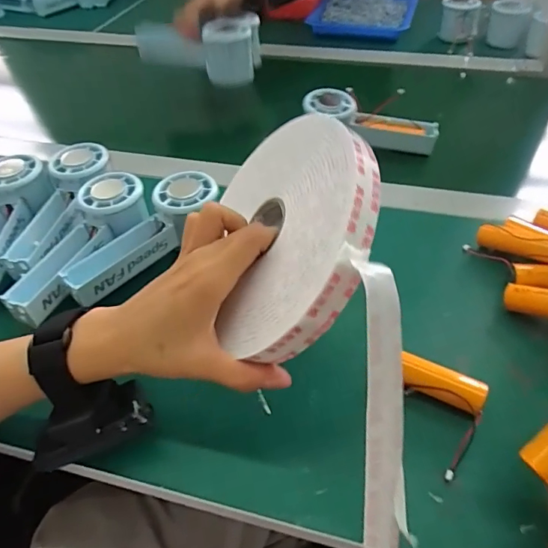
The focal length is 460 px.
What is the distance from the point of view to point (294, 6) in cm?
76.9

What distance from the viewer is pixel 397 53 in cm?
71.5

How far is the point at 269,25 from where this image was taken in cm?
78.0

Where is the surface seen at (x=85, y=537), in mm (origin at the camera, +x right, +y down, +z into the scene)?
(-166, 231, 433)

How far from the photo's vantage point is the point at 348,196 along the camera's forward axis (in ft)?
0.756

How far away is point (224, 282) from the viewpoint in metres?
0.266

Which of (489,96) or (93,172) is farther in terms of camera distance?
(489,96)

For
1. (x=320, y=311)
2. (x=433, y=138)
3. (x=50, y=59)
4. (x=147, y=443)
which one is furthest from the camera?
(x=50, y=59)

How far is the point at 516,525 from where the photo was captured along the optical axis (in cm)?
27.6

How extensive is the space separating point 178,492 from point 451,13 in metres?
0.756

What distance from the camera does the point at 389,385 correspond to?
0.760 feet

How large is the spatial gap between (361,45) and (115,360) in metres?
0.664

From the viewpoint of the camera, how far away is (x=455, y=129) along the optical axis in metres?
0.822

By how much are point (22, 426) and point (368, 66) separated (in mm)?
672

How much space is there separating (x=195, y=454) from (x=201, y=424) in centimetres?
2.3

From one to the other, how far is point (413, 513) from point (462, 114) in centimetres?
71.6

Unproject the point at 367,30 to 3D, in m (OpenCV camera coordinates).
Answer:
(0.157, -0.409, 0.734)

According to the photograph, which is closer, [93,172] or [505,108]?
[93,172]

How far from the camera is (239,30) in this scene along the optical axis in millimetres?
511

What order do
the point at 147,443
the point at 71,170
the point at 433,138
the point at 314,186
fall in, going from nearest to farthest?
the point at 314,186 → the point at 147,443 → the point at 71,170 → the point at 433,138

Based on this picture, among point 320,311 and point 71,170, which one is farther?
point 71,170

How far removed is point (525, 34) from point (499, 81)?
0.079 metres

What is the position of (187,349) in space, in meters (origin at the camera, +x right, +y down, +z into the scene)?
(-0.048, 0.042, 0.266)
